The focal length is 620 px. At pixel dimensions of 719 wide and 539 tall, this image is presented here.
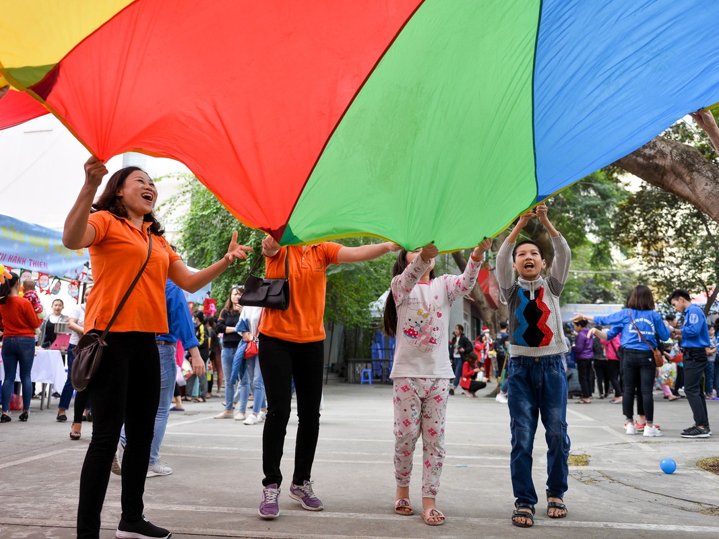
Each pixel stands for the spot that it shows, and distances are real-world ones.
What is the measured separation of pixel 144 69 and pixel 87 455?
6.74 feet

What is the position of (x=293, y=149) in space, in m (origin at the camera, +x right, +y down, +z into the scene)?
(-0.40, -0.72, 3.73)

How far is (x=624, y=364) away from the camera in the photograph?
8.80 metres

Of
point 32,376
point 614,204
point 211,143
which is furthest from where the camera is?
point 614,204

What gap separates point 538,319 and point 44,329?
9.83 metres

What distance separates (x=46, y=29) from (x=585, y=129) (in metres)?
2.95

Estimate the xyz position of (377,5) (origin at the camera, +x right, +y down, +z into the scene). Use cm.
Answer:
(10, -140, 328)

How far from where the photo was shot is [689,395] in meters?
8.86

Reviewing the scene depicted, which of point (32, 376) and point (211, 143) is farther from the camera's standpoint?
point (32, 376)

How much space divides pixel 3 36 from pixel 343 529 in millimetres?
3259

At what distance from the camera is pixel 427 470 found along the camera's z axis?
13.7 feet

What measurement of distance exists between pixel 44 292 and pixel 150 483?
7210 millimetres

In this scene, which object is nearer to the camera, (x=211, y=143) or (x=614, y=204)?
(x=211, y=143)

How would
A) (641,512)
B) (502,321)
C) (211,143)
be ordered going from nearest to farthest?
(211,143), (641,512), (502,321)

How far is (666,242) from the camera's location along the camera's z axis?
17258mm

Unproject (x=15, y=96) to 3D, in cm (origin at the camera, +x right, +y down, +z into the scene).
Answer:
(-207, -104, 375)

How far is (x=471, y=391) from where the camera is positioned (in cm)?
1722

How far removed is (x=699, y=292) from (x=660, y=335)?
1595 centimetres

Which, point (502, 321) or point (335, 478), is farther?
point (502, 321)

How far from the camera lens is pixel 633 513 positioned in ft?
14.5

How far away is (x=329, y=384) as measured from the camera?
2335cm

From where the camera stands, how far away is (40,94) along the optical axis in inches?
119

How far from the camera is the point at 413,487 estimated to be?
517 cm
